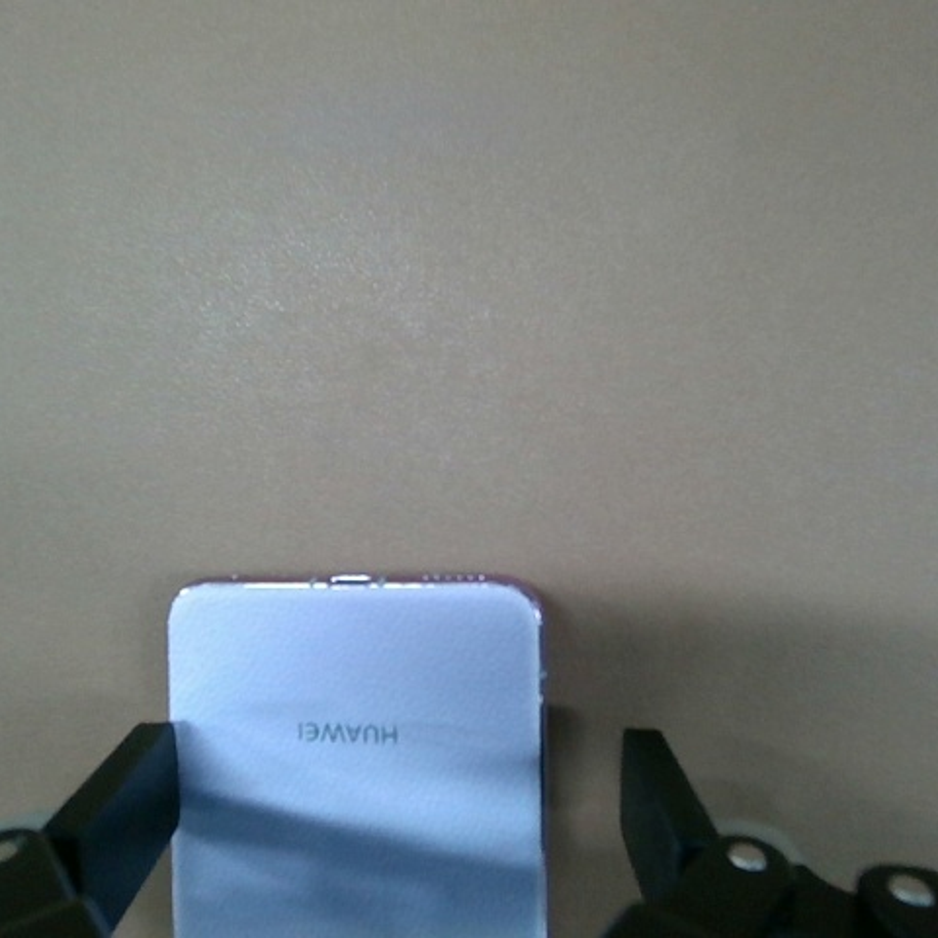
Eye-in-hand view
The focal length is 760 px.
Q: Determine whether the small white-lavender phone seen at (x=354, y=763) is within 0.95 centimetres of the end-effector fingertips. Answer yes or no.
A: no
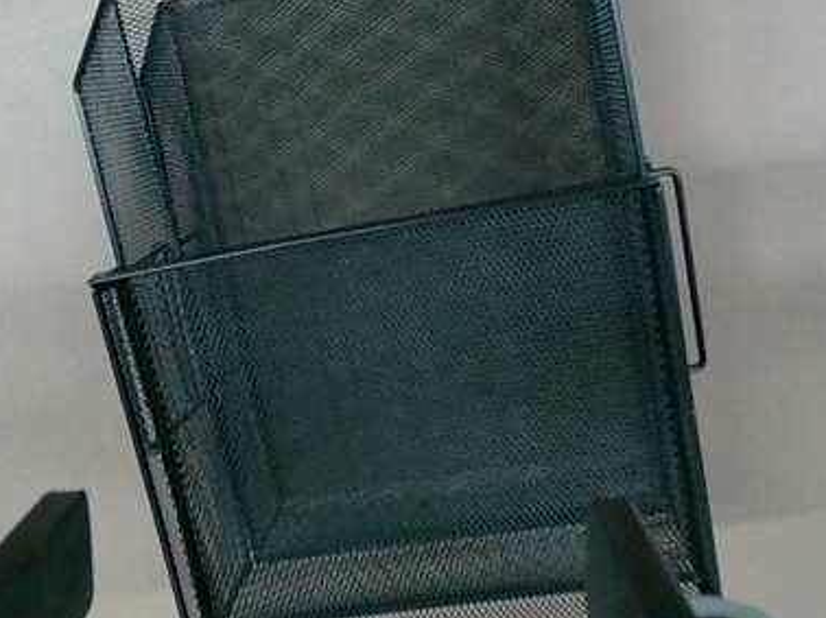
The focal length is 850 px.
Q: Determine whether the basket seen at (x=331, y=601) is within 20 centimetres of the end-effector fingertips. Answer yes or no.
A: no
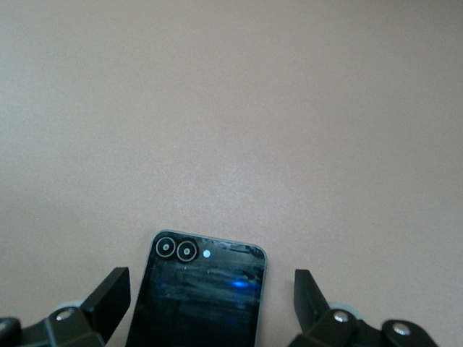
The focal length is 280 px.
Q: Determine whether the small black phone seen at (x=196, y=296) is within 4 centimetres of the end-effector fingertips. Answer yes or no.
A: yes
